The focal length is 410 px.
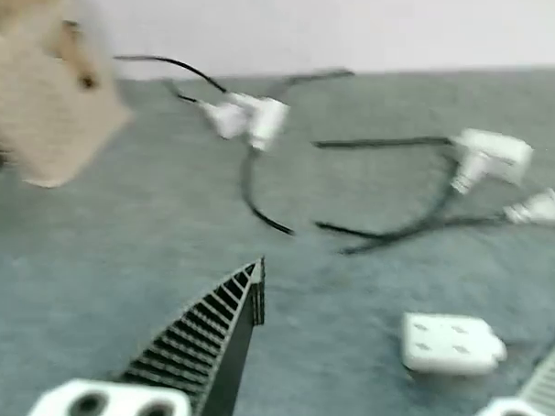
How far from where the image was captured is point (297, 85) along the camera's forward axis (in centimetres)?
46.7

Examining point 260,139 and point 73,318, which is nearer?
point 73,318

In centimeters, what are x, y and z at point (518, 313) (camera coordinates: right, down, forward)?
(15.2, 6.7, 26.0)

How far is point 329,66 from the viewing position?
1.600 ft

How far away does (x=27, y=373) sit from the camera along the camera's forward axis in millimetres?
303

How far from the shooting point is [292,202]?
1.171ft

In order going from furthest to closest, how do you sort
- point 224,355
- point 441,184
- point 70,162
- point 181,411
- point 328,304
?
point 70,162
point 441,184
point 328,304
point 224,355
point 181,411

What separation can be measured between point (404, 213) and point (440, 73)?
0.190 m

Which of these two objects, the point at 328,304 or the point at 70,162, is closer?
the point at 328,304

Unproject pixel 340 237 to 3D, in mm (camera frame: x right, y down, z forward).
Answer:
(49, 23, 323)

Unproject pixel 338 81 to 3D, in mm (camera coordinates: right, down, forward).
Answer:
(67, -140, 457)

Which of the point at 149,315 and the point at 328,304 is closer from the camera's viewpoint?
the point at 328,304

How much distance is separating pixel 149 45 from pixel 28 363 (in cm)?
38.8

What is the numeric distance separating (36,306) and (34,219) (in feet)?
0.342

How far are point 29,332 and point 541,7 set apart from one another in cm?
54.2

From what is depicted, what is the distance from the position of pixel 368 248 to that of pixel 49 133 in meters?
0.330

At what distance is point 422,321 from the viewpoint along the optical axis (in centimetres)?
24.8

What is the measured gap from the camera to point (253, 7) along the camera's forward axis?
0.462 m

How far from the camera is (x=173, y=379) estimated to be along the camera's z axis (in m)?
0.085

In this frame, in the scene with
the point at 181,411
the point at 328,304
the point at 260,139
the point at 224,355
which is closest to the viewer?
the point at 181,411

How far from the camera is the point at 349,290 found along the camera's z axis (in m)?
0.293

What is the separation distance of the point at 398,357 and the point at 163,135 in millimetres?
331

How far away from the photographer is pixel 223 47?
504 millimetres
